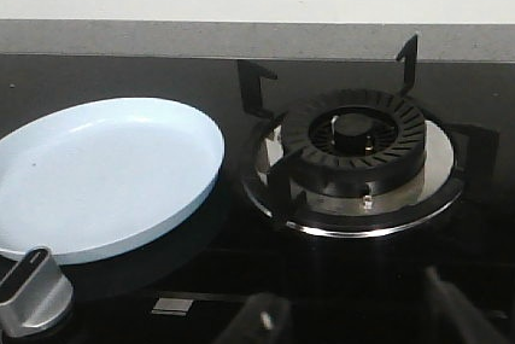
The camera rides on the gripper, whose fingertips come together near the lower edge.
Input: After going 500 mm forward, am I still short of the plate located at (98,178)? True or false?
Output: false
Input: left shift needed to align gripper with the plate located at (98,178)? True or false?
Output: true
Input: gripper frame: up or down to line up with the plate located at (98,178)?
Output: down
